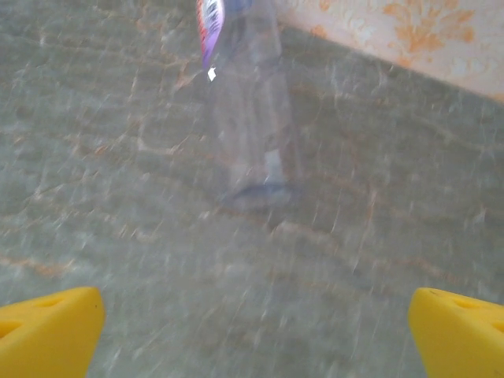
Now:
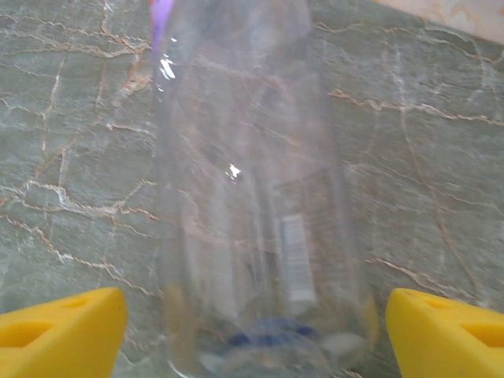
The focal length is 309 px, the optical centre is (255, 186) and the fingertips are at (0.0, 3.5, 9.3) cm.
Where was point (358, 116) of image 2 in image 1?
[311, 100]
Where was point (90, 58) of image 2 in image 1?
[154, 67]
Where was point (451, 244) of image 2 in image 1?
[358, 165]
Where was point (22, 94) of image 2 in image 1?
[113, 88]
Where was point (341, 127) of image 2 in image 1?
[301, 106]
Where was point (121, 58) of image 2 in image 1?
[173, 67]
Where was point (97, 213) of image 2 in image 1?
[163, 152]
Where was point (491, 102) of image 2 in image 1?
[383, 93]
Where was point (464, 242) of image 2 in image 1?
[365, 164]
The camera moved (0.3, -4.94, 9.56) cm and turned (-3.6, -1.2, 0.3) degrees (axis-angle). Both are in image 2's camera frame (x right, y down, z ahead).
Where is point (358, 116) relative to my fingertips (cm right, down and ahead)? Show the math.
Match in image 1: (311, 100)
Lens distortion: small
Corrected for the turn = (311, 100) rotated by (3.6, 1.2, -0.3) degrees = (318, 78)
Shift in x = 318 - 358 = -40 px
Pixels from centre = 318 - 255 = 63 px
Depth = (focal length * move right - pixels from centre * move ahead) / shift = (309 * 0.3 - 63 * 9.56) / (-40) = (92.7 - 602.28) / (-40) = -509.58 / (-40) = 12.7 cm
Right of the camera = (x - centre x) * depth / focal length = (358 - 255) * 12.7 / 309 = 4.2 cm
Down from the camera = (y - centre y) * depth / focal length = (116 - 186) * 12.7 / 309 = -2.9 cm
Offset = (right, down, depth) - fingertips = (4.2, -2.9, 12.7) - (0.0, 3.5, 9.3) = (4.2, -6.4, 3.4) cm
Between the fingers? no
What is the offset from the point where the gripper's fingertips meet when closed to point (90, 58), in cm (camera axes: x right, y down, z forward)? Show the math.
Match in image 1: (154, 67)
Lens distortion: small
Corrected for the turn = (154, 67) rotated by (3.6, 1.2, -0.3) degrees = (158, 46)
Shift in x = 158 - 90 = 68 px
Pixels from centre = 158 - 255 = -97 px
Depth = (focal length * move right - pixels from centre * move ahead) / shift = (309 * 0.3 - (-97) * 9.56) / 68 = (92.7 - (-927.32)) / 68 = 1020.02 / 68 = 15.0 cm
Right of the camera = (x - centre x) * depth / focal length = (90 - 255) * 15.0 / 309 = -8.0 cm
Down from the camera = (y - centre y) * depth / focal length = (58 - 186) * 15.0 / 309 = -6.2 cm
Offset = (right, down, depth) - fingertips = (-8.0, -6.2, 15.0) - (0.0, 3.5, 9.3) = (-8.0, -9.7, 5.7) cm
Between the fingers? no
